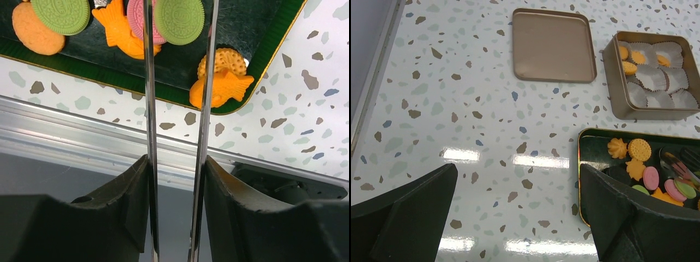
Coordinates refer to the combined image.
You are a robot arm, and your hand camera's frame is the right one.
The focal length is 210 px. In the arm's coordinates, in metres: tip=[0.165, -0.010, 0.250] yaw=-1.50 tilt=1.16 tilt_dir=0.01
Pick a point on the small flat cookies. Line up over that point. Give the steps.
Small flat cookies: at (639, 149)
Where the gripper would land: (504, 188)
Offset right in the picture ≈ 0.266 m
Offset up in the picture ≈ 0.077 m
Picture right, in the arm's axes = (cos(yaw), sin(yaw)) = (cos(-1.50), sin(-1.50)) = (0.071, -0.997)
Picture up, in the arm's axes = (-sin(yaw), cos(yaw)) = (0.997, 0.071)
Move = offset right × picture right + offset up × picture up = 0.266 × (0.071, -0.997) + 0.077 × (0.997, 0.071) = (0.096, -0.260) m
New position = tip + move = (0.165, -0.010) + (0.096, -0.260) = (0.261, -0.270) m
Length of the move = √(0.096² + (-0.260)²) = 0.277 m
Lined up to begin with (within 0.02 m)? 0.277 ≥ 0.02, so no
